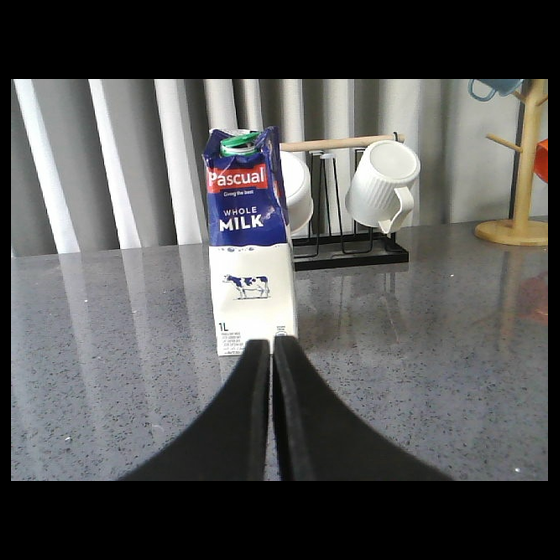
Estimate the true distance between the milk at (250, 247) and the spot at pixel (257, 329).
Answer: About 8.0 centimetres
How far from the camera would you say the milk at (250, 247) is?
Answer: About 33.5 centimetres
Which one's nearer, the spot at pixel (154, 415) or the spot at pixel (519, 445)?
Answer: The spot at pixel (519, 445)
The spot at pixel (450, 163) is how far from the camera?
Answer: About 77.6 centimetres
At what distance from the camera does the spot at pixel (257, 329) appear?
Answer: About 36.8 centimetres
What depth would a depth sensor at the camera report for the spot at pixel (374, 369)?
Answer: About 34.9 centimetres
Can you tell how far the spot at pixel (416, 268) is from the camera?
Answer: About 56.8 centimetres
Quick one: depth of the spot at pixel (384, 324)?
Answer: About 42.0 centimetres
